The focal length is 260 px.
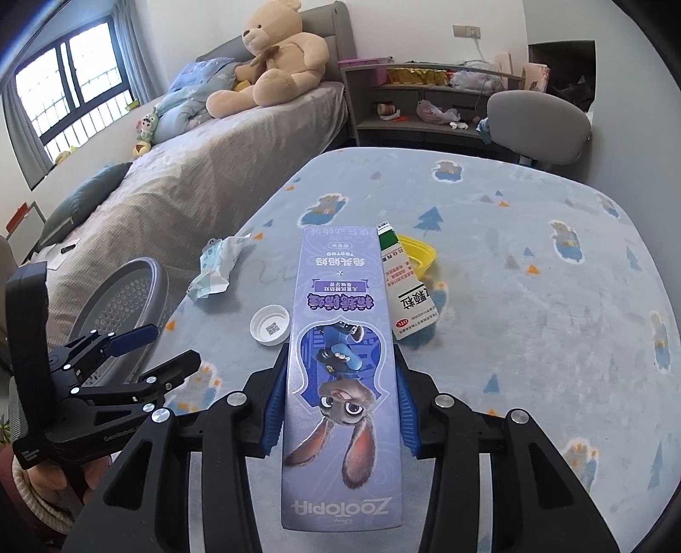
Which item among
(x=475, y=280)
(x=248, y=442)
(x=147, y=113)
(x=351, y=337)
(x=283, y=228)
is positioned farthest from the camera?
(x=147, y=113)

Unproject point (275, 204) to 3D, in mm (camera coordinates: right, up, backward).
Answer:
(-106, 129, -398)

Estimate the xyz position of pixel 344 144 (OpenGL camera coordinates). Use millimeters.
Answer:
(18, 874, -1461)

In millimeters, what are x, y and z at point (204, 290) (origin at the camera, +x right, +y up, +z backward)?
(-149, -6, -258)

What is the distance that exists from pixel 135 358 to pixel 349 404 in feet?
0.90

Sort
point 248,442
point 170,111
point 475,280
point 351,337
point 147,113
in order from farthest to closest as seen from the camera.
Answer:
1. point 147,113
2. point 170,111
3. point 475,280
4. point 351,337
5. point 248,442

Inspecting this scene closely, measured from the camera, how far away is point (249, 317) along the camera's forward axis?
0.843 ft

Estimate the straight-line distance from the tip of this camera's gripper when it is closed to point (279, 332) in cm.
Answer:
12.3

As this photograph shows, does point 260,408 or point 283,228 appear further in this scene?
point 283,228

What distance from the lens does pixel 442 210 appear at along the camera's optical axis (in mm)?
319

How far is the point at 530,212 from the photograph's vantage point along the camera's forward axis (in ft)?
0.96

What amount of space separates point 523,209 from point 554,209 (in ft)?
0.22

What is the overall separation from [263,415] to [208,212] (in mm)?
794

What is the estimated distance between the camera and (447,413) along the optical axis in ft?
0.22

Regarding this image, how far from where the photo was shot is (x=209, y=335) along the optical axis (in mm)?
249

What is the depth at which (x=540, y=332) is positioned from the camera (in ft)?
0.61

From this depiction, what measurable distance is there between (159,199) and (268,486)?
70.7 cm

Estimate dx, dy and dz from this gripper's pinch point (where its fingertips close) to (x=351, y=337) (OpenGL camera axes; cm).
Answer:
(0.3, 1.5, 2.3)

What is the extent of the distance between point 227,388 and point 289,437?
6.15 inches

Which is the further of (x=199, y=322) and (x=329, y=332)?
(x=199, y=322)

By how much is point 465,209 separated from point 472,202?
0.080ft

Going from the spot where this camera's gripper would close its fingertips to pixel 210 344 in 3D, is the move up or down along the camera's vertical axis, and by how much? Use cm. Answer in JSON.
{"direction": "down", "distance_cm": 2.5}

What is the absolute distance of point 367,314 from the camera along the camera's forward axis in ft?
0.37

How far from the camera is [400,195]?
0.36 m

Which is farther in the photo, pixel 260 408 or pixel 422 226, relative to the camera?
pixel 422 226

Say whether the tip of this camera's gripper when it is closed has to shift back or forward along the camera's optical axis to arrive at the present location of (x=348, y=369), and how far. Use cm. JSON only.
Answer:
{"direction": "back", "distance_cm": 3.2}

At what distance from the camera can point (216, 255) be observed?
0.917ft
